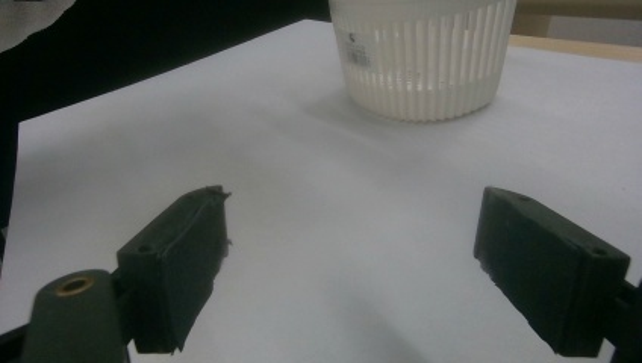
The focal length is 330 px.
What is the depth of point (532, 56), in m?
0.343
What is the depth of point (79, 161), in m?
0.329
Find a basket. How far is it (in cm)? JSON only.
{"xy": [423, 58], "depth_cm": 24.5}
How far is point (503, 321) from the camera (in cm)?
14.7
